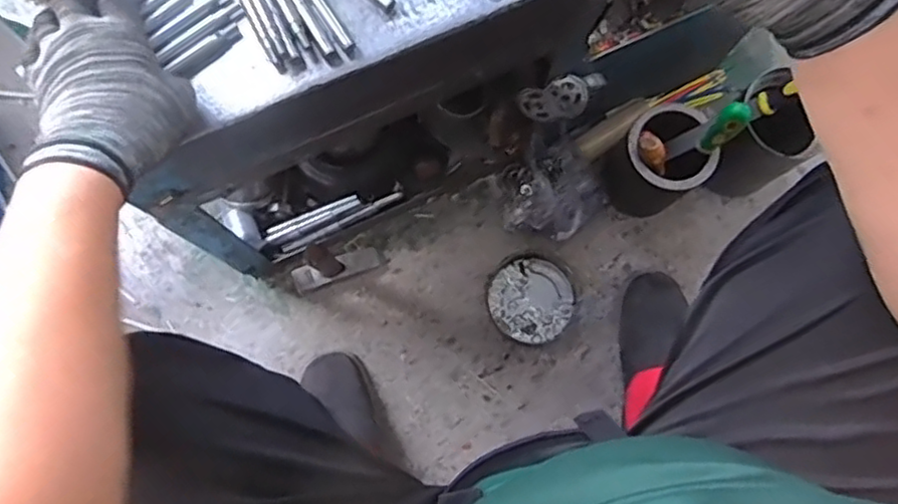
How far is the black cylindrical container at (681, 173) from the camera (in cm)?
88.3
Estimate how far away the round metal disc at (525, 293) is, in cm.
92.5
